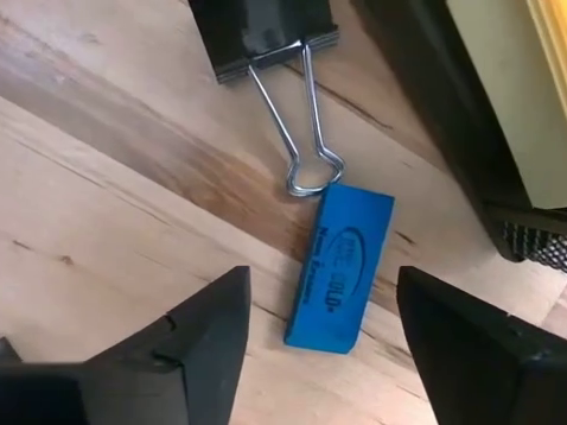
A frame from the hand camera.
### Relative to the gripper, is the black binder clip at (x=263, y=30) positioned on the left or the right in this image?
Left

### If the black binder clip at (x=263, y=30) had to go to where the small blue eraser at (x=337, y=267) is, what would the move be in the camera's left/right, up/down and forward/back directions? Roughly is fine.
2 cm to the right, then 6 cm down, then 1 cm forward

